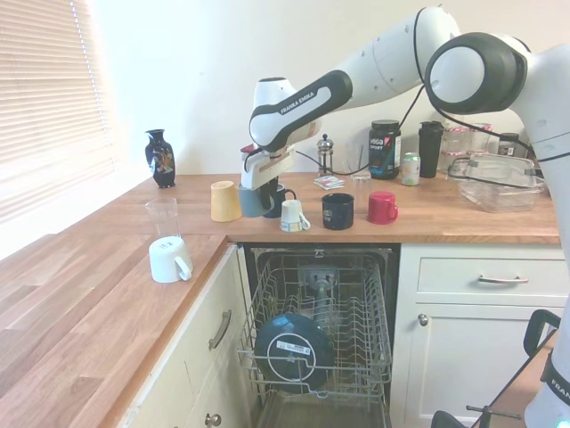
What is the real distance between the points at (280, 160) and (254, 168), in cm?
11.6
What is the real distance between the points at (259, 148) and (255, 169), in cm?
5.7
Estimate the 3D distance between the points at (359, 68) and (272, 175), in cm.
39.6
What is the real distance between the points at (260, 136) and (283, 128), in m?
0.060
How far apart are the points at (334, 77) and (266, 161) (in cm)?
32.6
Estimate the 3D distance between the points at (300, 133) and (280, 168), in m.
0.204
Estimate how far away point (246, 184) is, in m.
0.880
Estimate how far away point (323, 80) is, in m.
0.621
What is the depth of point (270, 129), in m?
0.715
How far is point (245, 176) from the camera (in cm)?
87.1
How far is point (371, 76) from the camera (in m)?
0.594
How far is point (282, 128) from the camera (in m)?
0.701
